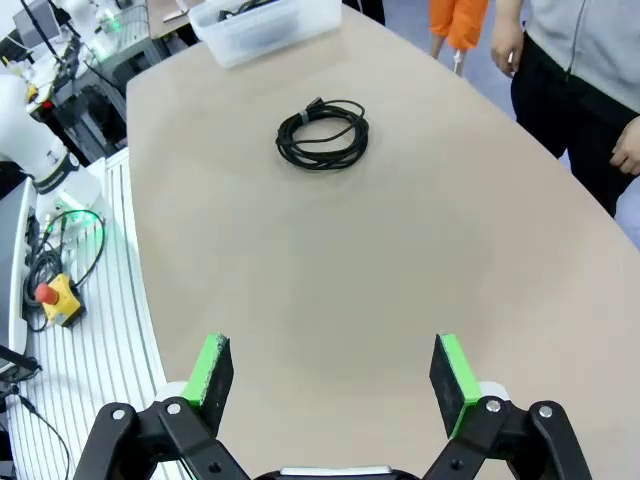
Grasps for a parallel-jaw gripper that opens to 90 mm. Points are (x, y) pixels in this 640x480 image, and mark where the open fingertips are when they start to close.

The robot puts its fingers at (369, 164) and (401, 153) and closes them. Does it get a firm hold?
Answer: No

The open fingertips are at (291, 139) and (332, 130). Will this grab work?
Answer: No

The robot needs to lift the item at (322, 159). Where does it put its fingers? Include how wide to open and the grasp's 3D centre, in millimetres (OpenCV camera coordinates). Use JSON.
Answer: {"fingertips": [[272, 158], [314, 150]], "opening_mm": 63, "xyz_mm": [-42, -136, 518]}

